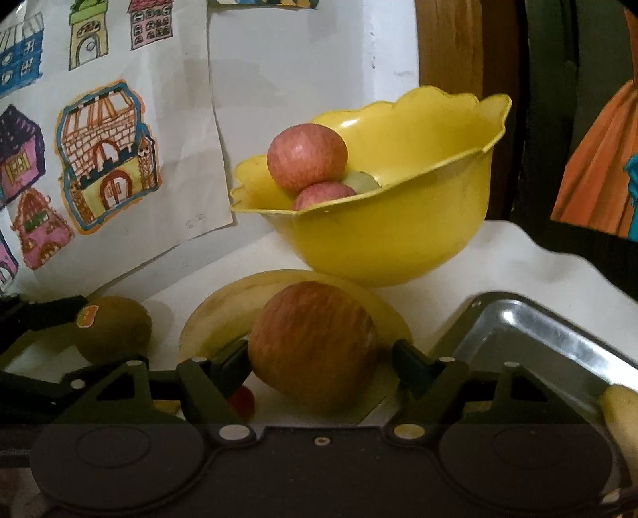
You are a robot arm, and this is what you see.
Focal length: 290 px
Looking through the camera, the surface at (562, 308) is about 18.3 cm away.
Comparing how far the surface at (356, 150) and the surface at (250, 73) are from the camera, the nearer is the surface at (250, 73).
As the crow flies, the surface at (288, 155) to the surface at (356, 150) is 9.2 cm.
Looking through the camera, the surface at (76, 346) is about 15.0 cm away.
As far as I can tell, the surface at (288, 155) is 21.8 cm from the camera.
The surface at (142, 163) appears at a camera distance of 18.8 cm.
Relative to the camera, the surface at (496, 112) sits at a depth of 15.0 cm.
